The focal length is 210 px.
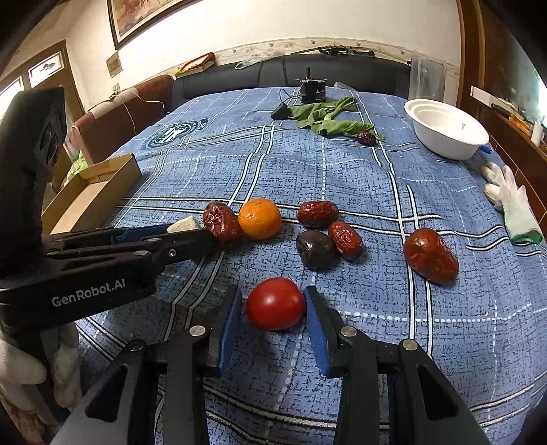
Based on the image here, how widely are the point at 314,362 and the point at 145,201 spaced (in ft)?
0.787

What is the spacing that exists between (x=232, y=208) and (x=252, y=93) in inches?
19.52

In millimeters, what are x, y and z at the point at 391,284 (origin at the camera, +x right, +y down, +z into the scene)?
(81, 32, 121)

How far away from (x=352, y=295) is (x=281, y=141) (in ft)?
0.677

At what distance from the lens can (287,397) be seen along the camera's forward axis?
85 millimetres

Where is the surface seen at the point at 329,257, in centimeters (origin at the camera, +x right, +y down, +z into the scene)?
(3.8, 1.4, 13.0)

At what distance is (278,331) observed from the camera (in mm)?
112

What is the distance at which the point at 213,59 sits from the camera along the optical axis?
45.20 inches

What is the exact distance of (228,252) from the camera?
15.5 cm

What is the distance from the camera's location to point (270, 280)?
11.2 centimetres

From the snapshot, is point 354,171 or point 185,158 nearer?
point 354,171

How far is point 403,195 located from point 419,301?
0.094 m

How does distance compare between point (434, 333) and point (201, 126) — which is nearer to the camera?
point (434, 333)

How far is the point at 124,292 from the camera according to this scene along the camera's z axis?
0.064 m

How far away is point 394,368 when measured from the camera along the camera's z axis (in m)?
0.058

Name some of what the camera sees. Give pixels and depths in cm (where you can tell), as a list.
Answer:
- clear container (427,80)
- white glove (513,199)
- cardboard box (92,192): 27.1 cm
- dark plum (316,250): 12.9 cm
- lone date (367,138): 23.2 cm
- blue plaid cloth (308,171): 20.3 cm

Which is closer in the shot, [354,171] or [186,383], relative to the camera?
[186,383]

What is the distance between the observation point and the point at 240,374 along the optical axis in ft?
0.318
